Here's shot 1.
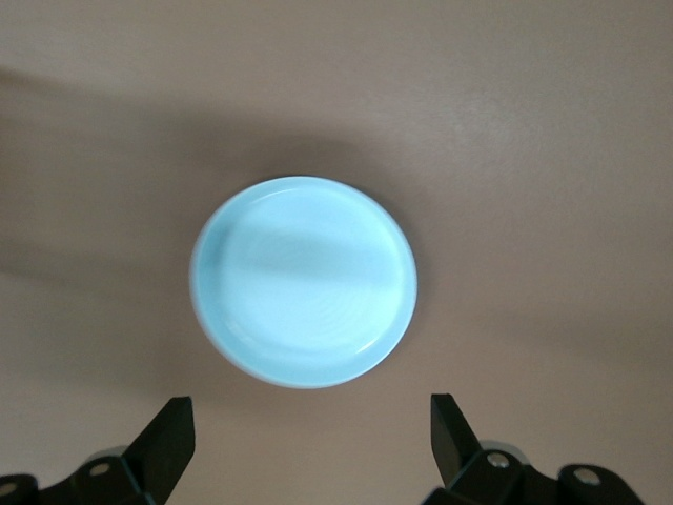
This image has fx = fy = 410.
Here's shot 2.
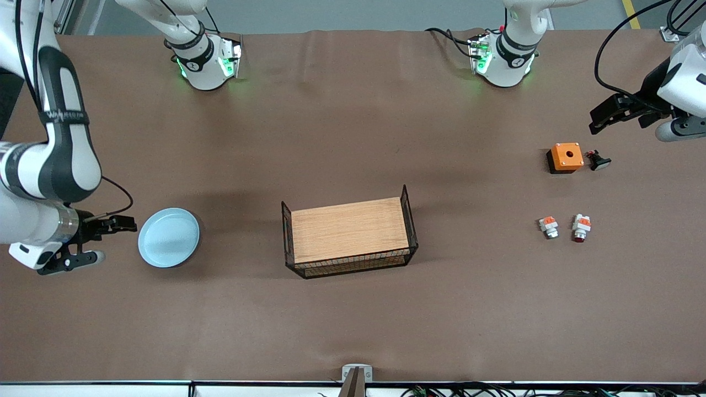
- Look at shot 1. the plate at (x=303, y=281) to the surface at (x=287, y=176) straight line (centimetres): 9
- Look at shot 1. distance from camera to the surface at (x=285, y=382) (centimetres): 36
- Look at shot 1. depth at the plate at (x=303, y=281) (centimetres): 35
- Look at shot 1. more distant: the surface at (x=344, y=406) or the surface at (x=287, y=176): surface at (x=344, y=406)
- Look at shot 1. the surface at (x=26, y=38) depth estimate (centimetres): 30
